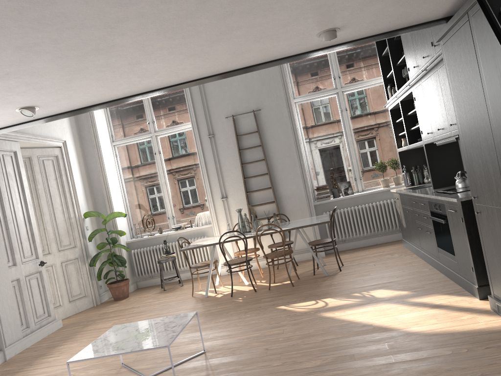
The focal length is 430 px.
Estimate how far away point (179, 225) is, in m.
8.338
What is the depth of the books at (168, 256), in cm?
781.8
